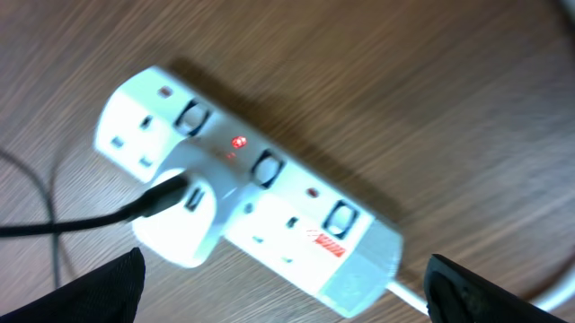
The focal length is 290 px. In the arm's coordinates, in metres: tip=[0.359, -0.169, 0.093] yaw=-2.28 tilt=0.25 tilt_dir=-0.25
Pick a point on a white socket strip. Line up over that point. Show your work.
White socket strip: at (262, 202)
Spot straight below the gripper: (301, 191)
Gap right in the image: about -0.023 m
Gap up in the image: about -0.007 m
Image right, in the arm's axes = (cos(yaw), sin(yaw)) = (cos(-2.28), sin(-2.28)) = (-0.651, -0.759)
Image up, in the arm's axes = (-sin(yaw), cos(yaw)) = (0.759, -0.651)
Move = gap right * image right + gap up * image up = -0.023 * (-0.651, -0.759) + (-0.007) * (0.759, -0.651) = (0.010, 0.022) m
Target = tip + move = (0.359, -0.169) + (0.010, 0.022) = (0.369, -0.147) m
Distance to move = sqrt(0.010^2 + 0.022^2) = 0.024 m
Already lined up (within 0.02 m)? 0.024 >= 0.02, so no
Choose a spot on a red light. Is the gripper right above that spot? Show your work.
Red light: at (238, 142)
Spot straight below the gripper: (301, 191)
Gap right in the image: about -0.038 m
Gap up in the image: about 0.029 m
Image right, in the arm's axes = (cos(yaw), sin(yaw)) = (cos(-2.28), sin(-2.28)) = (-0.651, -0.759)
Image up, in the arm's axes = (-sin(yaw), cos(yaw)) = (0.759, -0.651)
Move = gap right * image right + gap up * image up = -0.038 * (-0.651, -0.759) + 0.029 * (0.759, -0.651) = (0.047, 0.010) m
Target = tip + move = (0.359, -0.169) + (0.047, 0.010) = (0.406, -0.159) m
Distance to move = sqrt(0.047^2 + 0.010^2) = 0.048 m
Lined up (within 0.02 m)? 0.048 >= 0.02, so no
